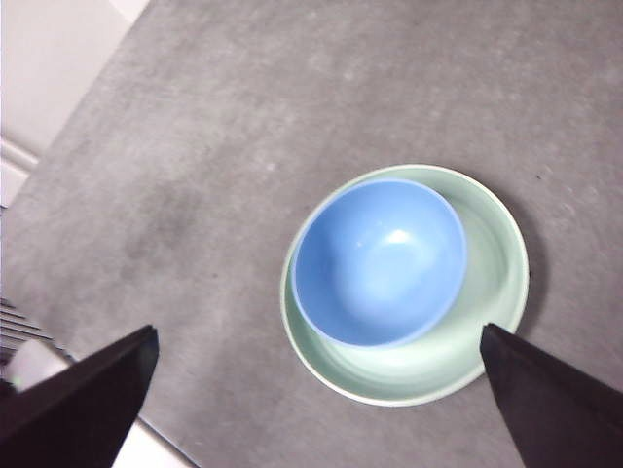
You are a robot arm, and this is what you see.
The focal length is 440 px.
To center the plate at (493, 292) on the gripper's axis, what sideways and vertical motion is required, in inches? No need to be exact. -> It's 5in to the right and 4in down.
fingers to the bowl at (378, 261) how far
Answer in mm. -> About 265mm.
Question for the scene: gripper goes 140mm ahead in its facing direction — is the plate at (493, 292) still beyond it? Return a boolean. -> True
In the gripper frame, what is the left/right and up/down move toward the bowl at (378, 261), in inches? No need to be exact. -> The gripper should go 2in to the right and 4in down.
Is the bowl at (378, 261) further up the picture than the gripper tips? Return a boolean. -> True.
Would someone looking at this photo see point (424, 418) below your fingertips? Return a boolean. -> True.
